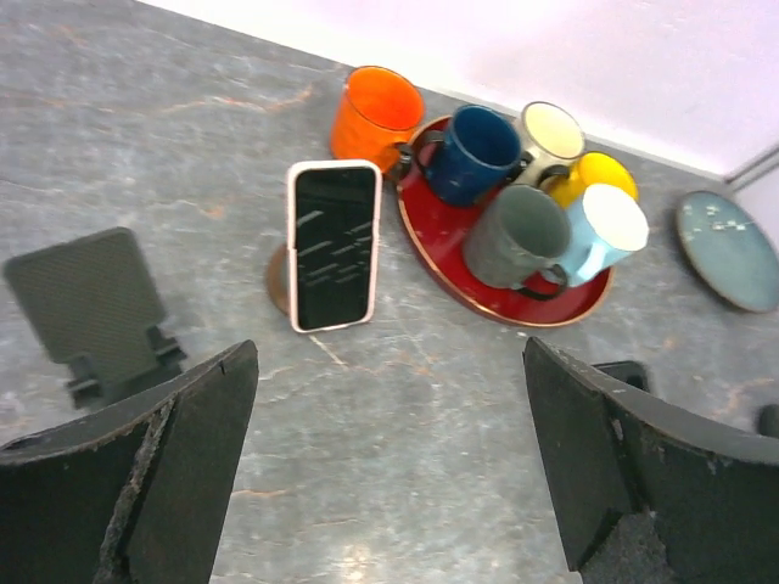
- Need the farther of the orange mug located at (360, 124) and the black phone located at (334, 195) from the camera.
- Farther: the orange mug
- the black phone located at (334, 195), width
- Just about 0.077m.
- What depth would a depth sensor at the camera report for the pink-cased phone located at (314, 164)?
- It's 0.359m away.
